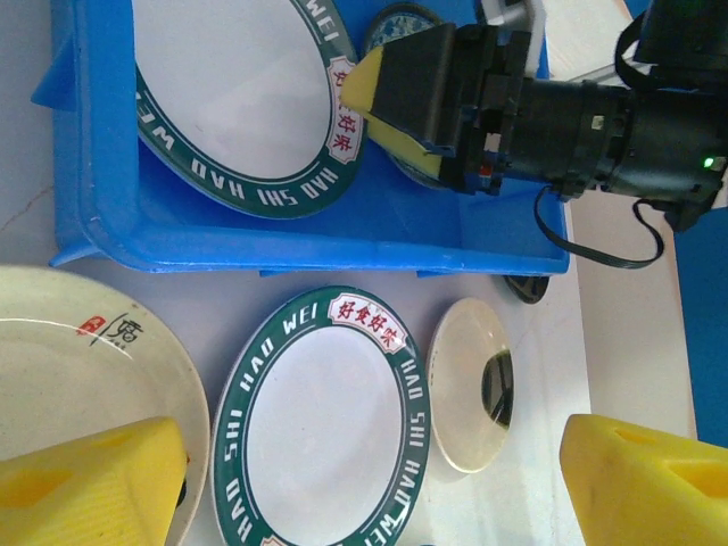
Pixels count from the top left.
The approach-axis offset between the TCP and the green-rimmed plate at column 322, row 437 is 13.6 centimeters.
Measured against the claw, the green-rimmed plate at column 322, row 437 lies left.
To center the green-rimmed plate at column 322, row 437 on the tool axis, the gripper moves 2.9 centimeters left and 14.0 centimeters down.
